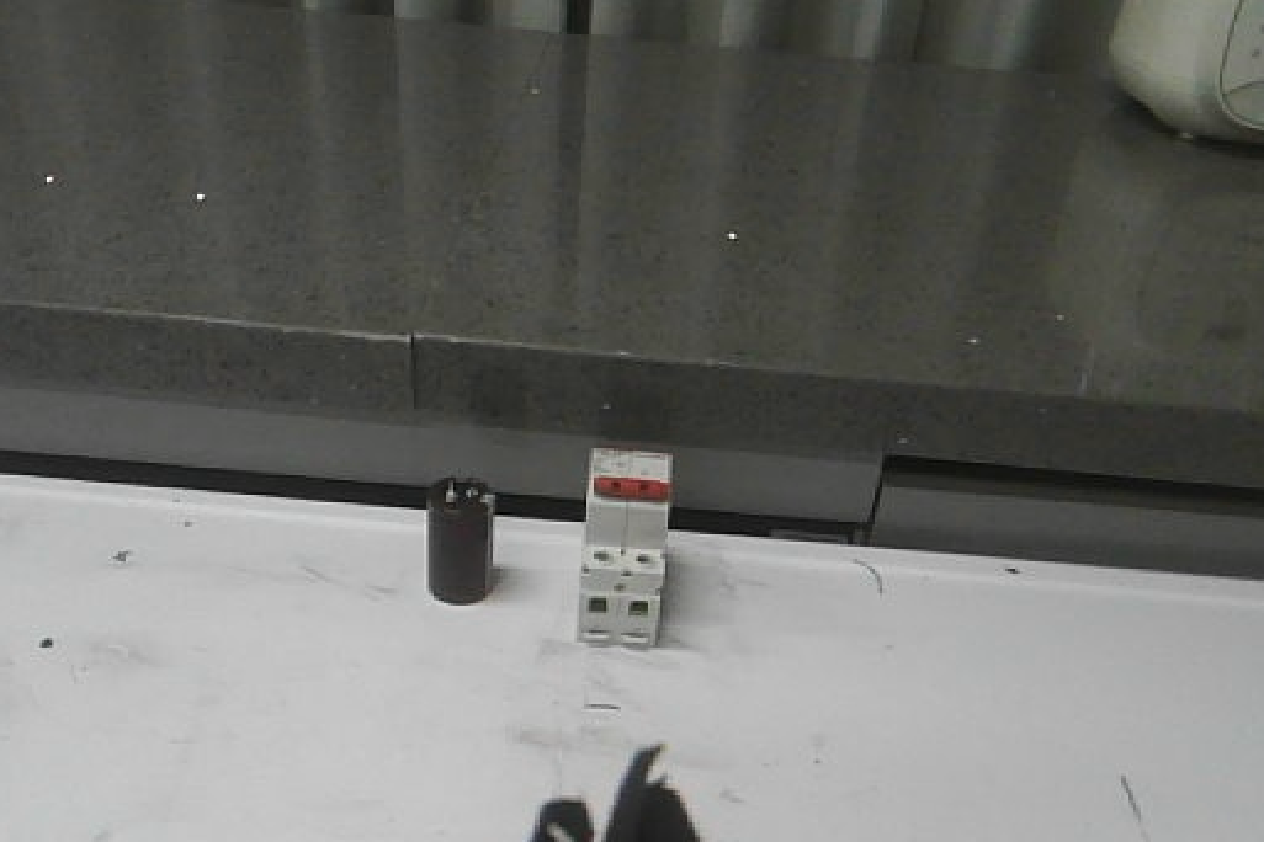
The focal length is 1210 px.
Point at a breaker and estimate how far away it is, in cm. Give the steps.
Pixel: (632, 481)
Edge pixels: (617, 640), (632, 451)
Size in pixels = √((632 - 617)² + (640 - 451)²) = 190 px
Real size ≈ 8.3 cm
Depth = focal length · real size / size in pixels = 1210 · 8.3 / 190 = 52.9 cm
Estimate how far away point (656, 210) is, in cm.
71.3
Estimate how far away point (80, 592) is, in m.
0.537
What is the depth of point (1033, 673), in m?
0.537
